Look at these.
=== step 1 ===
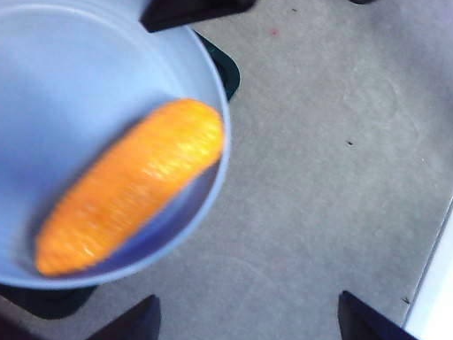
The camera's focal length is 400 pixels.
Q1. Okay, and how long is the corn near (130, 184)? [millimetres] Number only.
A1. 142

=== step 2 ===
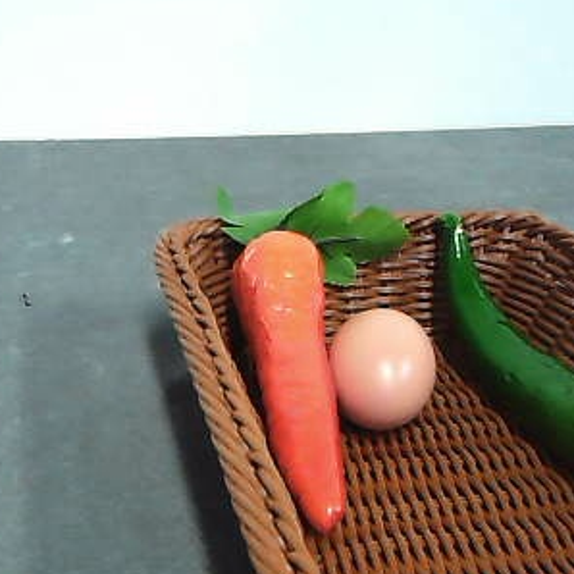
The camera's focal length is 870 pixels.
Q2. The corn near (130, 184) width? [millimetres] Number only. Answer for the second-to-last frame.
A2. 47

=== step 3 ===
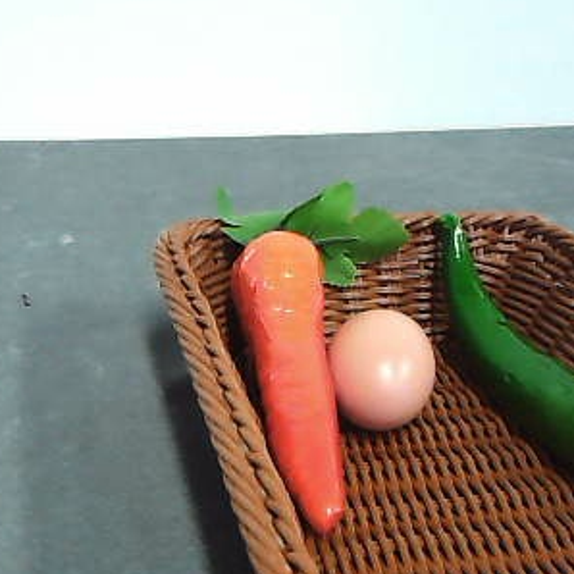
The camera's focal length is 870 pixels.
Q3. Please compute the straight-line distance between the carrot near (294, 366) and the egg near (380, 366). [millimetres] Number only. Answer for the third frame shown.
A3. 34

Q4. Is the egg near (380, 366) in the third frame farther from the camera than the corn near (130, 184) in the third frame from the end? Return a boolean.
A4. True

